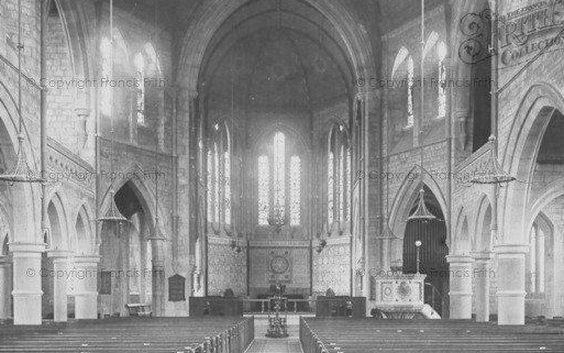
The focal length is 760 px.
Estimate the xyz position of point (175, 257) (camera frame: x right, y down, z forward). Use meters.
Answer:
(-4.34, 3.31, 30.73)

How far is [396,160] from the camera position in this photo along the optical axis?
30.3m

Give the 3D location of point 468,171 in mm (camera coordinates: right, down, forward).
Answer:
(5826, -172, 23568)

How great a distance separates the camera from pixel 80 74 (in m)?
24.5

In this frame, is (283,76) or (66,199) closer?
(66,199)

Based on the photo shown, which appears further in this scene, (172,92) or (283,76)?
(283,76)

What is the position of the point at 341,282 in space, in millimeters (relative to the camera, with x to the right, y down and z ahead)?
(3048, 5419, 38809)

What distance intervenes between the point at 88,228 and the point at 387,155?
1267 centimetres

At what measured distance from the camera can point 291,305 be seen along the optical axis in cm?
3958

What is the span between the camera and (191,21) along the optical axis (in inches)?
1239

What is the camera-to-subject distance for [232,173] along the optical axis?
41178 millimetres

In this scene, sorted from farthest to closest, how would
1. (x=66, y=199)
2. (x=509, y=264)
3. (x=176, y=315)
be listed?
(x=176, y=315), (x=66, y=199), (x=509, y=264)

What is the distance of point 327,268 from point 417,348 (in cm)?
2976

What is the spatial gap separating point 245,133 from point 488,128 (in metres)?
19.7

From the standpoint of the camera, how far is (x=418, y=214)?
1931 cm

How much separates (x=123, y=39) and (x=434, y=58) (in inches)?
460

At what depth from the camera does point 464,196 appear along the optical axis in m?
23.6

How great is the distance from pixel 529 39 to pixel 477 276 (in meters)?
8.61

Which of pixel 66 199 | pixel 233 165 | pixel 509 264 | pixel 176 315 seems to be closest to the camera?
pixel 509 264

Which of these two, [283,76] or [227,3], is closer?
[227,3]

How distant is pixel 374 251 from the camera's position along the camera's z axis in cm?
3113

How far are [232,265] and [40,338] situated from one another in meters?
27.6

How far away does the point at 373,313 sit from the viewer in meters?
28.9
